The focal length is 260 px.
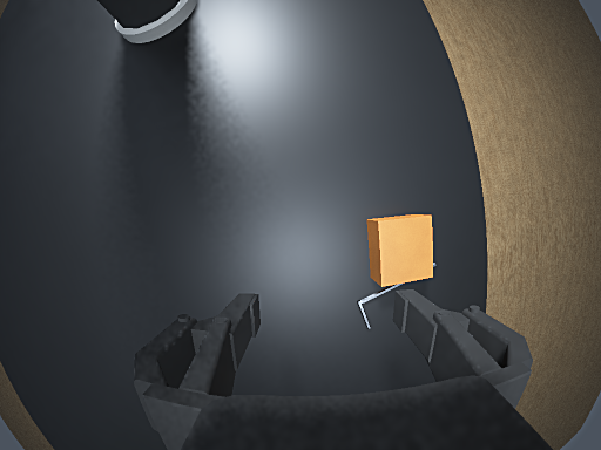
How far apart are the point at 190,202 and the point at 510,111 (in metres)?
1.583

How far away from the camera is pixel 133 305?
0.193m

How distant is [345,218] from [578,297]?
240.5 centimetres

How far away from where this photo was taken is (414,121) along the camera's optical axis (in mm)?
194

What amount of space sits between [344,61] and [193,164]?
0.154m

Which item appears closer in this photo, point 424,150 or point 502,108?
point 424,150

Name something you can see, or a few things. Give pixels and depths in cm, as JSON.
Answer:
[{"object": "block", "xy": [400, 249], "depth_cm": 17.4}, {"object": "hex key", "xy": [375, 295], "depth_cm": 19.9}]

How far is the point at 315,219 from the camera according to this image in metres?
0.196

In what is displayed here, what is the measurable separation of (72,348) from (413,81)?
0.461 metres

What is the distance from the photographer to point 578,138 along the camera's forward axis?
102.5cm

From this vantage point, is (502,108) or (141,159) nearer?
(141,159)

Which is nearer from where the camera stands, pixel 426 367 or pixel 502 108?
pixel 426 367

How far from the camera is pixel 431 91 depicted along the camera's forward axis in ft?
0.634

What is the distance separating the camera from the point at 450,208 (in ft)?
0.660

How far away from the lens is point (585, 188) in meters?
1.053

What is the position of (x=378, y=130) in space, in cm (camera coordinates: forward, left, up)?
(19.4, -6.4, 7.7)

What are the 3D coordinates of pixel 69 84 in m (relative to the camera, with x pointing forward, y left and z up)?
(0.173, 0.256, 0.156)

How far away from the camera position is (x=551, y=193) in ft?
3.377
